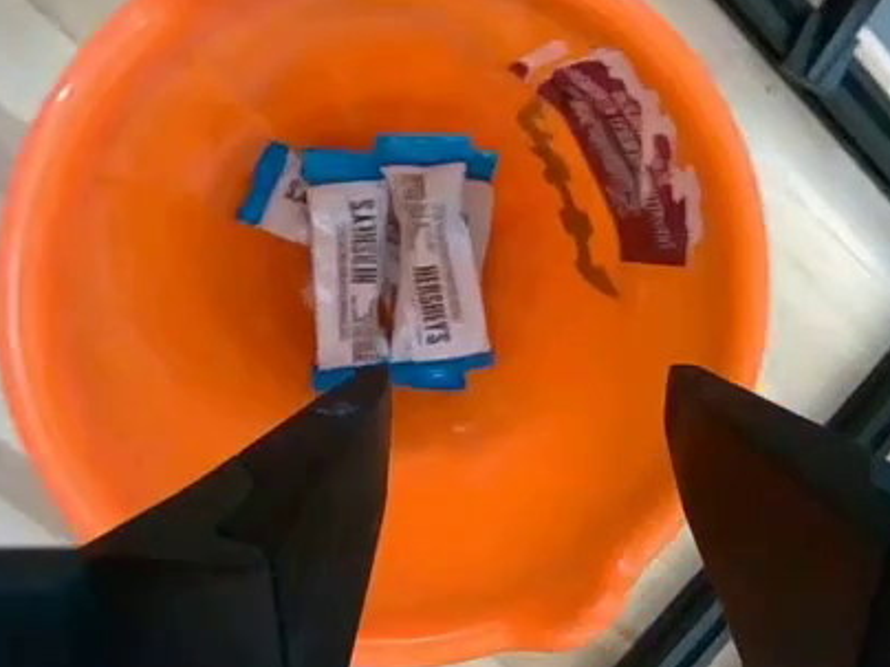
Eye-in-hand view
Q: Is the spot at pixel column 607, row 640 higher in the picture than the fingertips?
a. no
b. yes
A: a
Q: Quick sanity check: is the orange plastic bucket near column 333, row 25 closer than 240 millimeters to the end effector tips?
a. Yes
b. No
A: a
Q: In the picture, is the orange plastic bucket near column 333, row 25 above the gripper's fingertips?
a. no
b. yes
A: b
